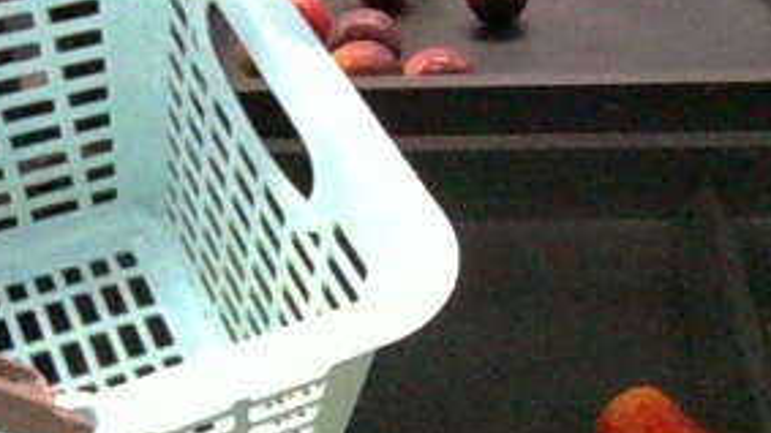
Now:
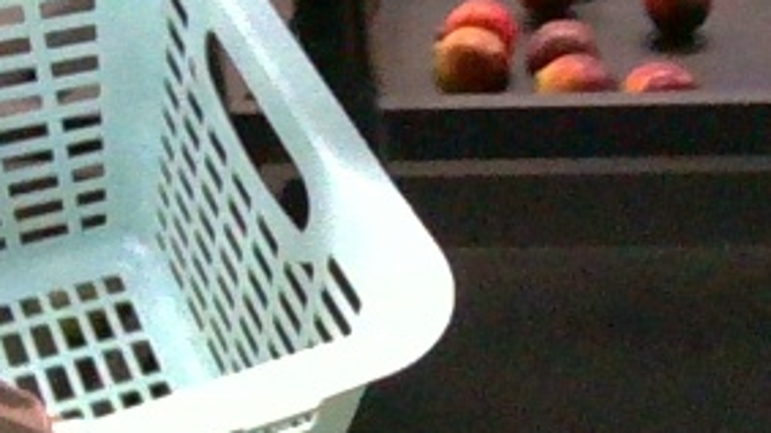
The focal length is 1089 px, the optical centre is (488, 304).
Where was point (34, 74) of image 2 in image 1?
[38, 50]
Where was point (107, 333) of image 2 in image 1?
[121, 308]
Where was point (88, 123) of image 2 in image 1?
[94, 98]
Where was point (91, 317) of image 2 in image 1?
[104, 292]
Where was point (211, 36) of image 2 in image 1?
[212, 6]
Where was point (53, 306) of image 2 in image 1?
[66, 282]
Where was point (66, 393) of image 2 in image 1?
[81, 368]
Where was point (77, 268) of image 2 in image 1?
[89, 243]
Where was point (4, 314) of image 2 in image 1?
[18, 291]
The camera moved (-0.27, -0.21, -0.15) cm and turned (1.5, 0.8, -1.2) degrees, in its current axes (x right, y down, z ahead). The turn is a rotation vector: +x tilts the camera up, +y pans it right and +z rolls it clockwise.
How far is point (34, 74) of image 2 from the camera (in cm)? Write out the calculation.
Match in image 1: (38, 50)
Lens distortion: small
Without the rotation = (38, 50) rotated by (-1.5, -0.8, 1.2) degrees = (28, 69)
Parallax in x = 28 - 34 = -6 px, too small to triangulate
Depth by eye ~ 51.4 cm
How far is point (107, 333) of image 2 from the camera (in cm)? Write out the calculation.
Match in image 1: (121, 308)
Lens distortion: small
Without the rotation = (121, 308) rotated by (-1.5, -0.8, 1.2) degrees = (104, 329)
Parallax in y = 329 - 333 = -4 px, too small to triangulate
Depth by eye ~ 54.3 cm
